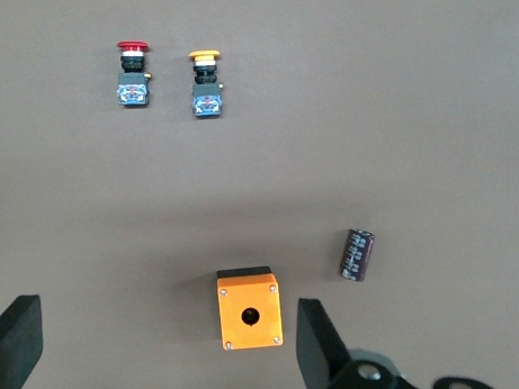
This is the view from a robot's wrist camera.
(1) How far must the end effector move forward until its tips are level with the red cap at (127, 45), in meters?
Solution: 0.392 m
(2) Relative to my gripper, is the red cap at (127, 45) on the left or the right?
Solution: left
